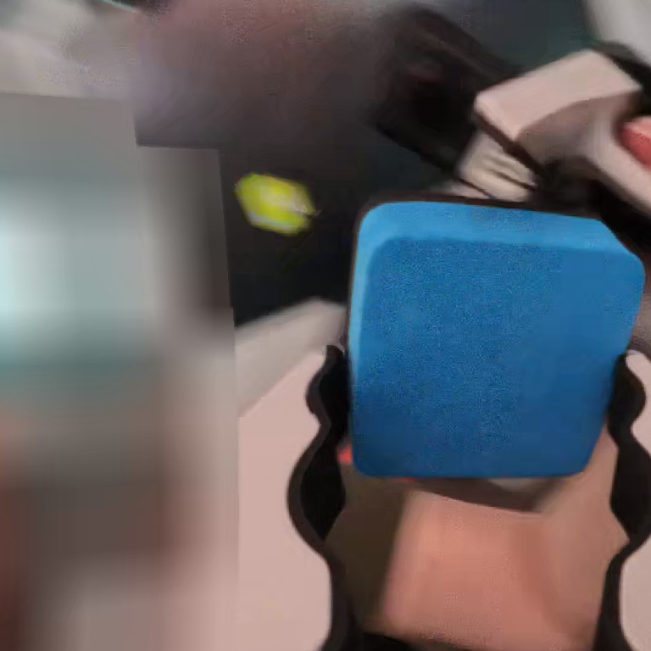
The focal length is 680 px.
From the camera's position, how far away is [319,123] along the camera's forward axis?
1784 mm

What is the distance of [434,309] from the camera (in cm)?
11.8

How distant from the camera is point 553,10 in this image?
1.299m

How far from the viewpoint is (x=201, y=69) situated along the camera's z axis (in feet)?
6.571

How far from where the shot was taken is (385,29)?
1.562 m

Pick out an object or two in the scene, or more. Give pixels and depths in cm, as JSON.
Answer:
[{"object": "blue-and-black eraser", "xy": [487, 348], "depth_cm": 12.0}]

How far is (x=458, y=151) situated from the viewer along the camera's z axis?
25.9 centimetres

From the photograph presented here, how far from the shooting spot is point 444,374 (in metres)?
0.123

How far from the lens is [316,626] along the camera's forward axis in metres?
0.073
